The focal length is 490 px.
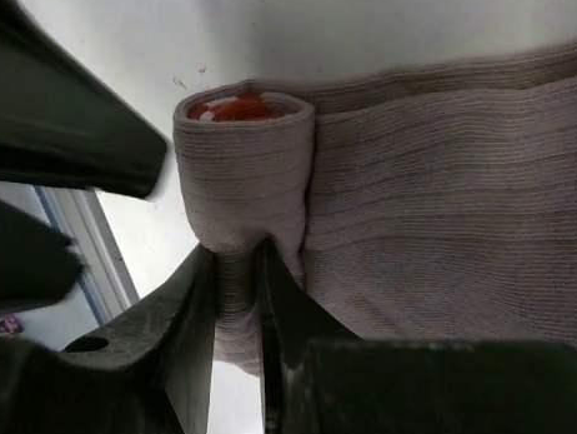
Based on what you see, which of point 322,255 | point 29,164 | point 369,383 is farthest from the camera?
point 322,255

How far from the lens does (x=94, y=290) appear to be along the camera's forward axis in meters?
0.342

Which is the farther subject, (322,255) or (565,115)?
(322,255)

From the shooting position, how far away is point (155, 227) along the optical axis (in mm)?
228

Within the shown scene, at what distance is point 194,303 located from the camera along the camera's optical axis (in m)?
0.097

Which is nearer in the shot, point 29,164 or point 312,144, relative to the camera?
point 29,164

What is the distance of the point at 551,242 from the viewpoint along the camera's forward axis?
0.101 m

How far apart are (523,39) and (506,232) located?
0.040 m

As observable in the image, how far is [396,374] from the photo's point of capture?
3.4 cm

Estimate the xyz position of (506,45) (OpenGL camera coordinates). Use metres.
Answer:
(0.040, 0.031, -0.091)

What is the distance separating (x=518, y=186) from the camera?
101mm

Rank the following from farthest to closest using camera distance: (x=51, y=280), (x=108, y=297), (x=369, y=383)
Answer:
(x=108, y=297)
(x=51, y=280)
(x=369, y=383)

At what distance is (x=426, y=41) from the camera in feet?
0.328

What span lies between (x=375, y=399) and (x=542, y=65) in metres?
0.078

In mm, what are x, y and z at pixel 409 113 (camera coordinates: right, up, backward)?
(26, 23, -108)

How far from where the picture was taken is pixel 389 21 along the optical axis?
0.103 meters

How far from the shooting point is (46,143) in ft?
0.202

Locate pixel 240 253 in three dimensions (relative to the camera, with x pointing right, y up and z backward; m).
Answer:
(-0.013, -0.010, -0.134)

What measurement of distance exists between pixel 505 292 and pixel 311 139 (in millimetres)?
57

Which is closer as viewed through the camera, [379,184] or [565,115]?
[565,115]

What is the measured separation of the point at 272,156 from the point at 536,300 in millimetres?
66

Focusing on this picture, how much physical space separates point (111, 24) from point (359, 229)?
118 millimetres
